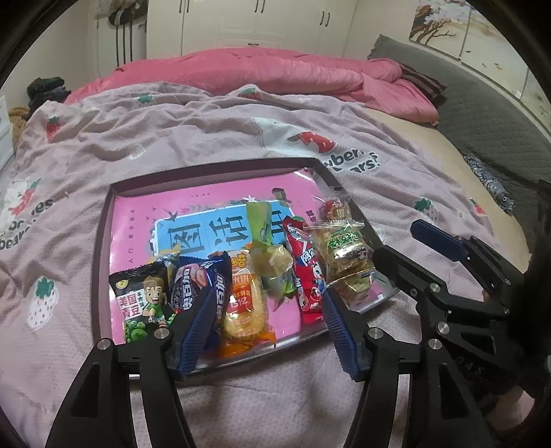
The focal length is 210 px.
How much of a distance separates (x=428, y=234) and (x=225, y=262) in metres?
0.173

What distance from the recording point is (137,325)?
4.56 inches

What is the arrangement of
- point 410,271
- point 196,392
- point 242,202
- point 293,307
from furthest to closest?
point 242,202
point 293,307
point 196,392
point 410,271

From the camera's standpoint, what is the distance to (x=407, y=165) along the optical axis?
15.40 inches

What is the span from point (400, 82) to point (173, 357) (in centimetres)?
168.3

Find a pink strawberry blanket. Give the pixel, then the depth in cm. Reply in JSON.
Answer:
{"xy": [172, 131], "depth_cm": 31.4}

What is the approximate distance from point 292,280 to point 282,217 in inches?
3.46

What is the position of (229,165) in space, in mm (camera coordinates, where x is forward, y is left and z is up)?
(270, 57, 95)

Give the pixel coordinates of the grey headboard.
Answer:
(482, 114)

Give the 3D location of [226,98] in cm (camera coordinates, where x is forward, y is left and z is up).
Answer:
(41.9, 10.5, 32.4)

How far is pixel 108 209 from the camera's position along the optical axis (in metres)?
0.198

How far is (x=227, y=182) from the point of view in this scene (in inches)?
11.05

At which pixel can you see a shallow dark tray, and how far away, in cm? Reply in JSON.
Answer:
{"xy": [103, 241], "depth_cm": 17.7}

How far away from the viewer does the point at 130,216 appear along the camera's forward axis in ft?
0.713

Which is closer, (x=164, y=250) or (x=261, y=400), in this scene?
(x=261, y=400)

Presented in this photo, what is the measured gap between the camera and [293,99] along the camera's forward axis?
47.1cm

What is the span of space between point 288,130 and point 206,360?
0.364 m

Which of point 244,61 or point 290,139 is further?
point 244,61

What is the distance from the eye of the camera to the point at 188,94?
408mm

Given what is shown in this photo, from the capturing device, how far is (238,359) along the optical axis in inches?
5.26
